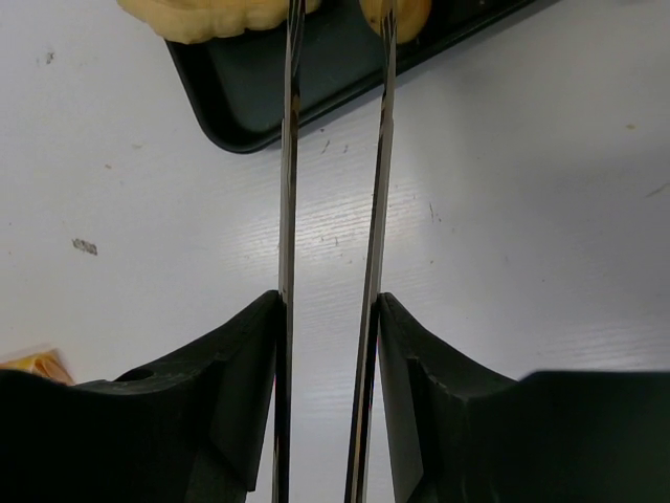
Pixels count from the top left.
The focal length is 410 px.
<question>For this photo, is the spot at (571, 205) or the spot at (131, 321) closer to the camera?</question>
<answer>Between the spot at (571, 205) and the spot at (131, 321), the one closer to the camera is the spot at (571, 205).</answer>
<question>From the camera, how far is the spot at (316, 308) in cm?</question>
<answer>The spot at (316, 308) sits 30.6 centimeters from the camera.</answer>
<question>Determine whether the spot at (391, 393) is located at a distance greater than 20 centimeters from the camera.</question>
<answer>No</answer>
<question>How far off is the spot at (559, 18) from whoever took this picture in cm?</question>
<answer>By my estimate, the spot at (559, 18) is 22.4 centimeters from the camera.</answer>
